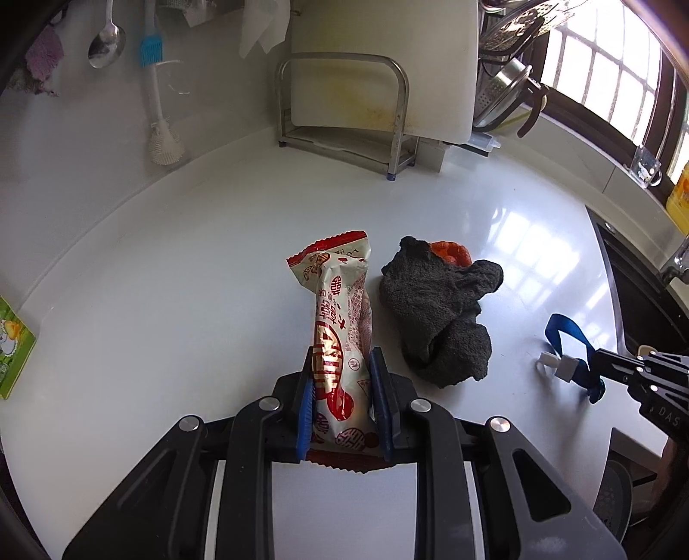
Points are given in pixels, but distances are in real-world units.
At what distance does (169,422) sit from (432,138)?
37.9 centimetres

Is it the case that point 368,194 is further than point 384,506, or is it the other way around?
point 368,194

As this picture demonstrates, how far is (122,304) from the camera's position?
0.618ft

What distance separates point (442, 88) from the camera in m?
0.220

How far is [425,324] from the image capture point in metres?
0.158

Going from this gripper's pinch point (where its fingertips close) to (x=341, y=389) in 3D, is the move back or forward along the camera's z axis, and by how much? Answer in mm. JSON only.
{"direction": "back", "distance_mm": 35}

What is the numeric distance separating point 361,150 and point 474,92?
176mm

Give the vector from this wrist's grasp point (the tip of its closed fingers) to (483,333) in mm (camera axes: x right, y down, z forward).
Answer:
(91, -5, 24)

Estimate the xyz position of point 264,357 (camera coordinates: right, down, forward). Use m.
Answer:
(-0.055, 0.047, 0.172)

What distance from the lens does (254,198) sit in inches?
11.55

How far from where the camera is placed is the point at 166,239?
24.4 centimetres

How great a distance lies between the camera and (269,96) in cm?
33.3

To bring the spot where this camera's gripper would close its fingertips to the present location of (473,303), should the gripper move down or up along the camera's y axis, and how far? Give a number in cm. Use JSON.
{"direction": "up", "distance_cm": 2.4}

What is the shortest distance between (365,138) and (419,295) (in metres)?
0.280

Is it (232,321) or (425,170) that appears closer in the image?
(232,321)

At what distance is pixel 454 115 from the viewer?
235 millimetres

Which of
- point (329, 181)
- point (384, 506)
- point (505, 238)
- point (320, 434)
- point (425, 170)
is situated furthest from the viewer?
point (425, 170)

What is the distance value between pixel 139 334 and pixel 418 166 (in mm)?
422

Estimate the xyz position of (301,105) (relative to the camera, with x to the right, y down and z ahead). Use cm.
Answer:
(-6.6, -28.2, 33.1)

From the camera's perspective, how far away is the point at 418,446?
64mm

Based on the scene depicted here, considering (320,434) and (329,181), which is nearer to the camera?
(320,434)

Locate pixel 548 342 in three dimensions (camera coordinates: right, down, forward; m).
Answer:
(0.187, 0.049, 0.185)

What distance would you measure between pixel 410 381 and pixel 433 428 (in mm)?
30

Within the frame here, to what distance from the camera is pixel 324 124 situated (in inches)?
13.17

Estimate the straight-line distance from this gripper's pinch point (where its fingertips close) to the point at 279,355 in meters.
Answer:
0.063

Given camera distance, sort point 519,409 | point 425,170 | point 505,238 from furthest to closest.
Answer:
point 425,170, point 505,238, point 519,409

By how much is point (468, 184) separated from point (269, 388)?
0.380 meters
